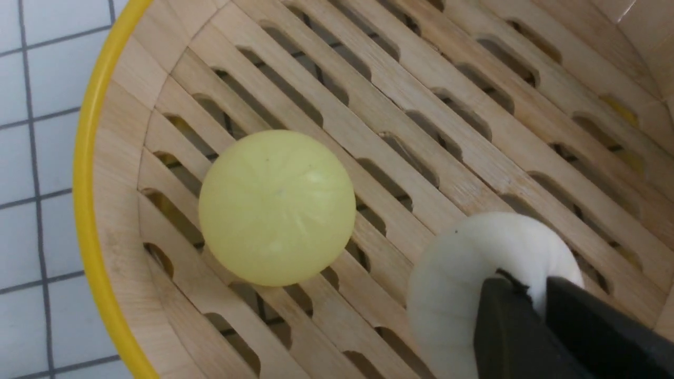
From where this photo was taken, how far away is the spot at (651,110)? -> 185 mm
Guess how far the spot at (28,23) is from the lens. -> 247 mm
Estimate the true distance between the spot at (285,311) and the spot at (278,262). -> 31 mm
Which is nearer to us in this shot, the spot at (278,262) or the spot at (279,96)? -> the spot at (278,262)
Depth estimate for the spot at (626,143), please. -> 185 mm
